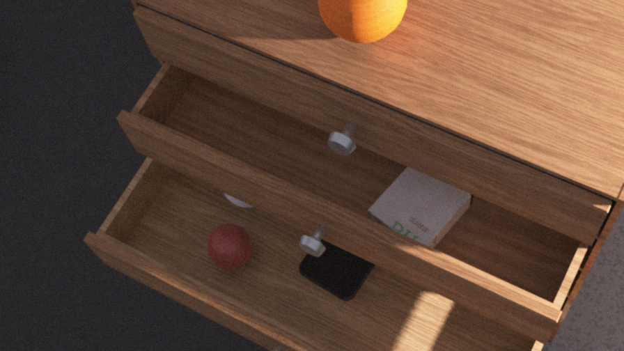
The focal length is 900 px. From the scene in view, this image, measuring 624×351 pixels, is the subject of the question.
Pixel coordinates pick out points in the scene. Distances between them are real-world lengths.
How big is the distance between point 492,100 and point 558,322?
39.1cm

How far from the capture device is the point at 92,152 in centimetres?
243.1

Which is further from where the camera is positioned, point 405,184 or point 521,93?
point 405,184

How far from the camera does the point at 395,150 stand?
85.7 cm

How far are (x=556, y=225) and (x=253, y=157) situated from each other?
0.343 metres

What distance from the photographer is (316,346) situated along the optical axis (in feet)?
3.026

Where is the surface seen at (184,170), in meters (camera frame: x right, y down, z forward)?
(-0.139, -0.005, 0.985)

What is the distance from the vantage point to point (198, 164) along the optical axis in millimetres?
938

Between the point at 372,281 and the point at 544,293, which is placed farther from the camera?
the point at 372,281

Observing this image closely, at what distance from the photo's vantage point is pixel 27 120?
2.496 m

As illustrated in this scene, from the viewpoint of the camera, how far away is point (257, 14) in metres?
0.865

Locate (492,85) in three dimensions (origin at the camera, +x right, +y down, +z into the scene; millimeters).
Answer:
(162, -81, 805)

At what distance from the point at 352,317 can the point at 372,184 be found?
6.02 inches

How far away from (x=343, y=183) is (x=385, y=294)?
0.138 meters

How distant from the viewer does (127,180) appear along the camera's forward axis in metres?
2.382

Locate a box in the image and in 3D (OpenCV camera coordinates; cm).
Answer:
(420,207), at (11.1, 3.2, 91.7)

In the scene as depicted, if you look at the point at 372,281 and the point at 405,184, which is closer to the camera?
the point at 405,184

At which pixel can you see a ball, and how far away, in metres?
[229, 246], 0.995 metres

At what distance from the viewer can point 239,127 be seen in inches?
39.90
